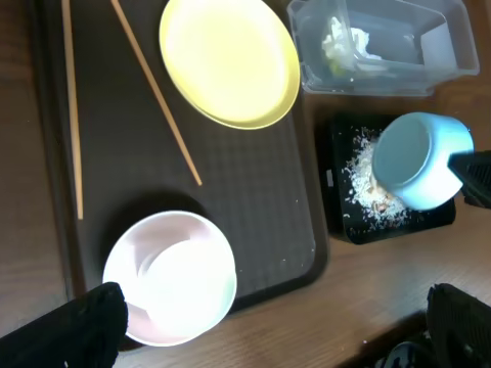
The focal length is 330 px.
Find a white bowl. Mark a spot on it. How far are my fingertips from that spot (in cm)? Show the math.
Where the fingertips would meet: pixel (271, 302), depth ≈ 9.5 cm
White bowl: pixel (175, 231), depth ≈ 32.3 cm
Ahead = object depth - fingertip depth = 32.3 - 9.5 = 22.8 cm
Right of the fingertips ≈ -9.6 cm
Down from the fingertips ≈ 1.2 cm
Distance = √(ahead² + right² + down²) = √(22.8² + (-9.6)² + 1.2²) = 24.8 cm
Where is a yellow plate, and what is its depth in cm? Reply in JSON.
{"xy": [227, 47], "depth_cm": 41.3}
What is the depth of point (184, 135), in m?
0.371
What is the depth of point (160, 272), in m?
0.332
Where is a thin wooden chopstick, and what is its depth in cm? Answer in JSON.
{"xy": [193, 169], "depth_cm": 37.1}
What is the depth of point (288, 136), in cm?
44.8
